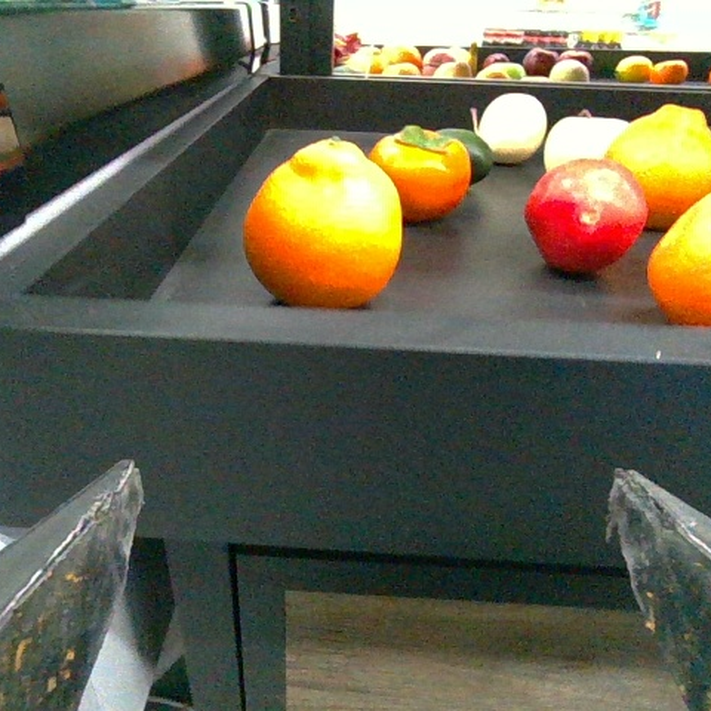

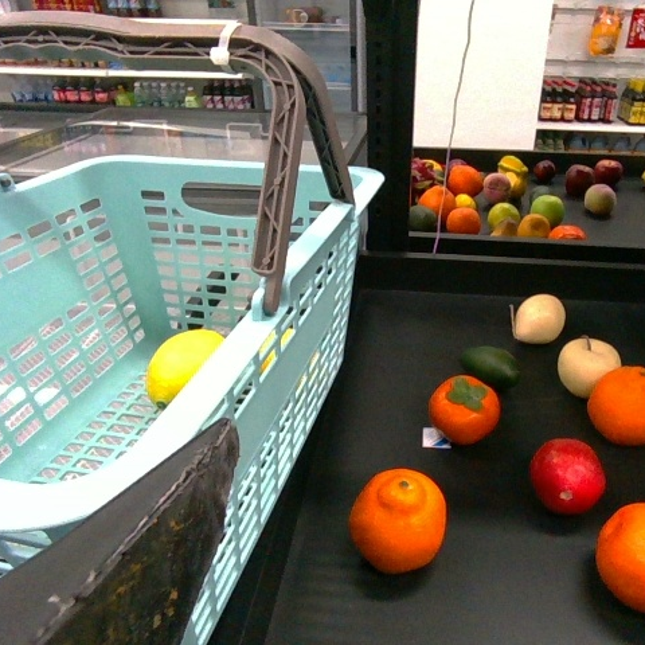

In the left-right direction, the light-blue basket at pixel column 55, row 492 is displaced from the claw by 11 cm left.
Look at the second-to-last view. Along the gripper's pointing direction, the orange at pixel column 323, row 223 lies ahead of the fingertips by 20 cm.
